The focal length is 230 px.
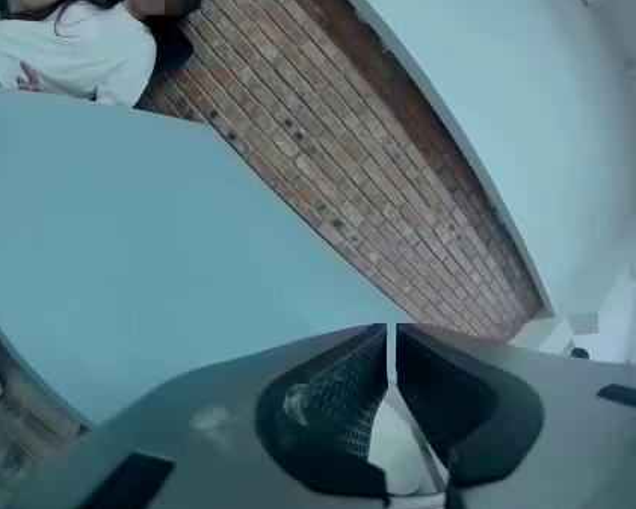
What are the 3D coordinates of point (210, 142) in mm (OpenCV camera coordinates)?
(-347, -326, 659)

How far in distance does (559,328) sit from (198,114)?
2.390 meters

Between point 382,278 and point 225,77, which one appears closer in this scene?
point 225,77

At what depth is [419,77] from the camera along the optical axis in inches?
23.90

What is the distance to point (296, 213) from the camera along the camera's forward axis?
0.909 metres

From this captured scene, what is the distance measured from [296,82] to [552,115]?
117.0 cm

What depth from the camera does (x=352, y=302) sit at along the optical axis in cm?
67.8

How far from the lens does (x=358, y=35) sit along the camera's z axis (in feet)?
2.047

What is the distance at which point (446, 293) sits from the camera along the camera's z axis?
1086 millimetres

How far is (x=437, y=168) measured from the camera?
0.828 meters

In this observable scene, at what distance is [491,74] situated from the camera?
1.745ft

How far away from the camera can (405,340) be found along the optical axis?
98 mm

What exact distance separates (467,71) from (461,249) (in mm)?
820

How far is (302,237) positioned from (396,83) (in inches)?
27.22

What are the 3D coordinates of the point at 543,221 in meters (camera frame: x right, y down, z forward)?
(1.108, -0.126, 0.781)

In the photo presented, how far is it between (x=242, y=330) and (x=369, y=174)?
737 millimetres

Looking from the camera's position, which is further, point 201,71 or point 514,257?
point 514,257

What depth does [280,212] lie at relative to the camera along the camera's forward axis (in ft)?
2.504

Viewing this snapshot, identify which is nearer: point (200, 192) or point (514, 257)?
point (200, 192)

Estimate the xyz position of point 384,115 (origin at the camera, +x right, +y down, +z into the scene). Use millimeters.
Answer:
(234, -535, 750)

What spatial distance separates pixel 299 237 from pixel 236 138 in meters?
0.450
